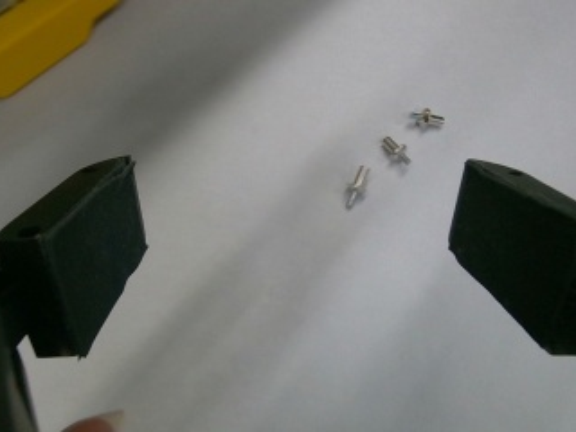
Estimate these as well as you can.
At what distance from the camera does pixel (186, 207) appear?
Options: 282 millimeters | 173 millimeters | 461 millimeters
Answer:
173 millimeters
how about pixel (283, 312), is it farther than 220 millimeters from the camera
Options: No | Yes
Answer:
No
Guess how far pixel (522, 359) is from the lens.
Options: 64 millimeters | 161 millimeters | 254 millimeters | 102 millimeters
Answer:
161 millimeters
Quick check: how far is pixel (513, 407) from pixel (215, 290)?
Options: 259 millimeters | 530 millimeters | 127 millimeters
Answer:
127 millimeters
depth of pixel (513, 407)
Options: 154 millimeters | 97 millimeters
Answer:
154 millimeters
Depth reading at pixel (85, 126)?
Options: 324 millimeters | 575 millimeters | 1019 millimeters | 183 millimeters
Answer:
183 millimeters
